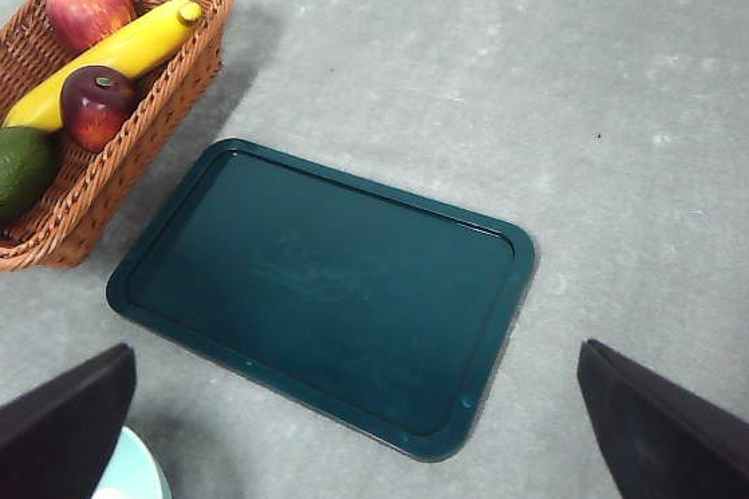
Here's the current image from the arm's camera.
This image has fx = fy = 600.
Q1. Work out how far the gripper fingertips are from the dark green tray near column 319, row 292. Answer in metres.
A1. 0.283 metres

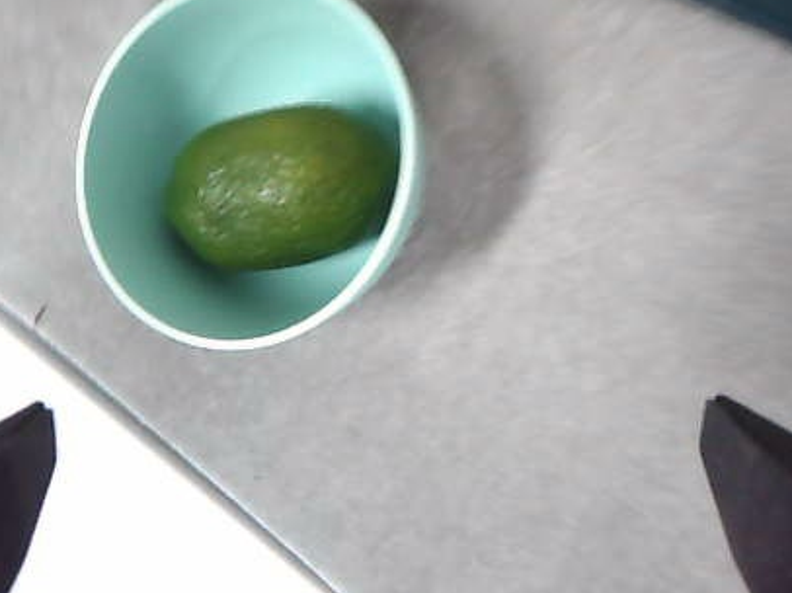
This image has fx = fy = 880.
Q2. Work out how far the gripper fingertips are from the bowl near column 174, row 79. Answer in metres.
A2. 0.225 metres

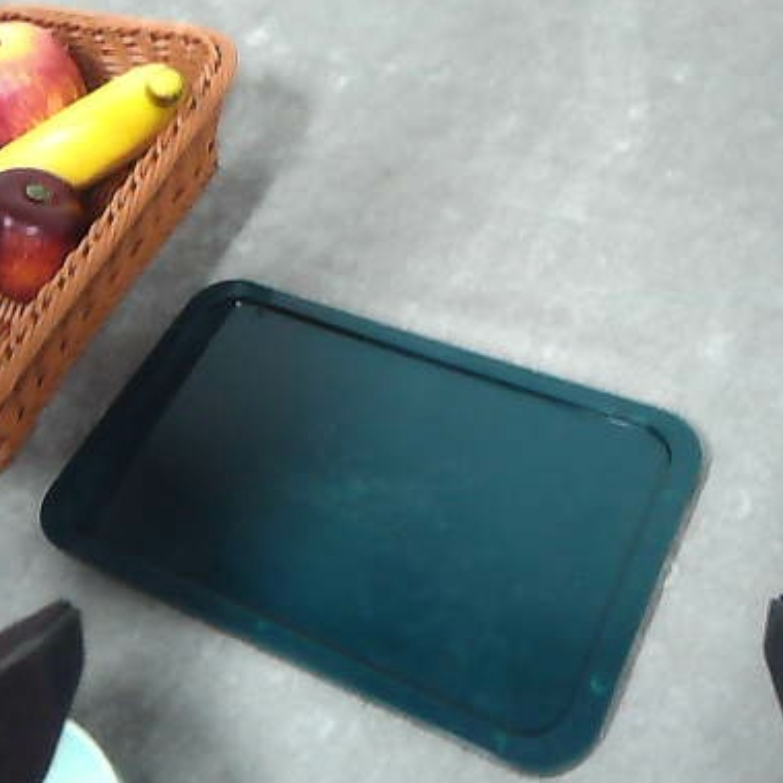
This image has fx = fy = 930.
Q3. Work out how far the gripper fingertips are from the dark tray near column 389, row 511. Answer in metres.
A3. 0.282 metres

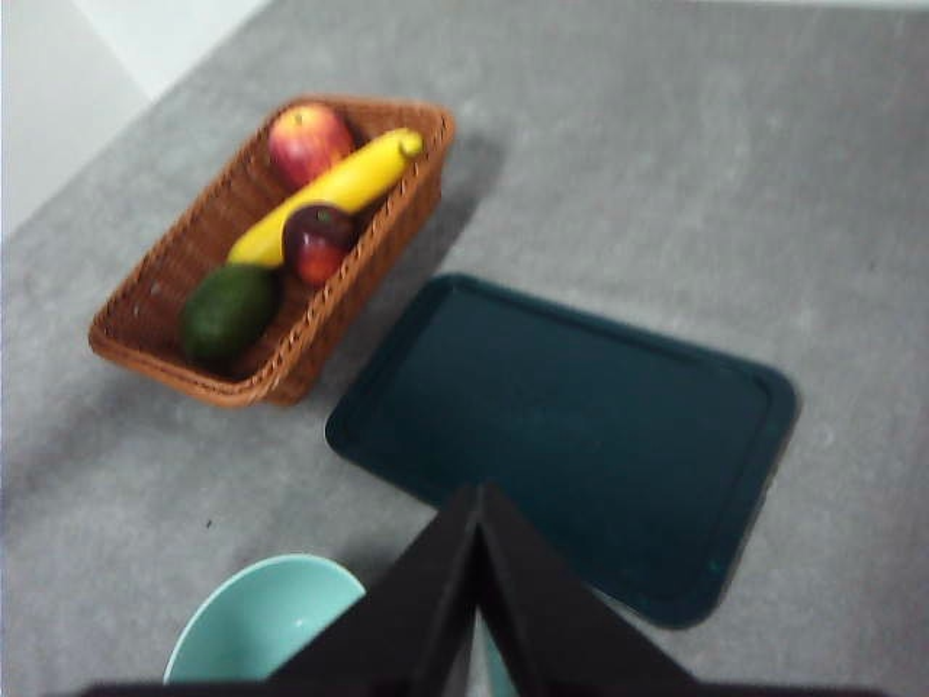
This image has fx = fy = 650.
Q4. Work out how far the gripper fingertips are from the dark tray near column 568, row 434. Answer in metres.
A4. 0.285 metres

